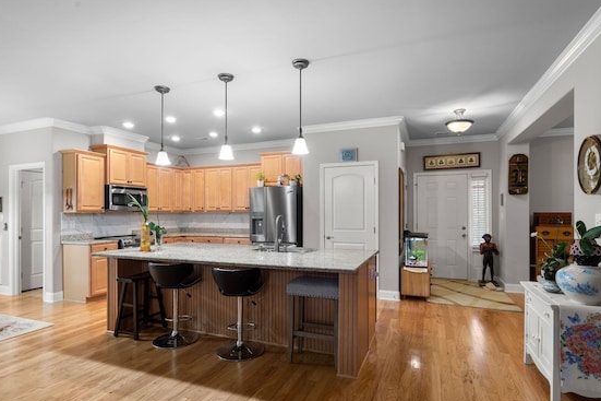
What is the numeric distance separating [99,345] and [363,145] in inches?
163

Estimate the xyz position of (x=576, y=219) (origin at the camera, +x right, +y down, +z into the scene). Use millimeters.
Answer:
(2334, 158, 2804)

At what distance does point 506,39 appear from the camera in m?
2.80

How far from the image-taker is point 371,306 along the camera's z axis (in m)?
3.37

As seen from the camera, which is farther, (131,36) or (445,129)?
(445,129)

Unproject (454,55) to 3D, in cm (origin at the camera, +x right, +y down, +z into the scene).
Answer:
(139, -130, 305)

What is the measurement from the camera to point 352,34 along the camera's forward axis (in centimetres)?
271

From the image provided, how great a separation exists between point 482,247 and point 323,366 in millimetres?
4274

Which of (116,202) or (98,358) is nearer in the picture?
(98,358)

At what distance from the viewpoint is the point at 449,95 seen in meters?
4.06

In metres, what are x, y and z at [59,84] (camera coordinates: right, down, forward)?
(-2.61, -1.25, 3.77)

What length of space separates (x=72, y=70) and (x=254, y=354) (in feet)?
10.7

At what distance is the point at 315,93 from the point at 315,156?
5.09 ft

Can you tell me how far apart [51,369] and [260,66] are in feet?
10.5

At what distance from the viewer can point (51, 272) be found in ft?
16.6

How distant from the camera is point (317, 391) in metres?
2.45

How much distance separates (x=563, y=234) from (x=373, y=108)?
365 cm

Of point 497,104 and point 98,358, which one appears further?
point 497,104

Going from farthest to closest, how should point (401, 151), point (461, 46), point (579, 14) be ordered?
1. point (401, 151)
2. point (461, 46)
3. point (579, 14)

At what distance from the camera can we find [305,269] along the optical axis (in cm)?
262

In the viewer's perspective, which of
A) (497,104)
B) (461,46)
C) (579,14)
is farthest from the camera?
(497,104)

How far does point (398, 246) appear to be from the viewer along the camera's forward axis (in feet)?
16.5

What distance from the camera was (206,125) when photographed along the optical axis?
5.43 metres
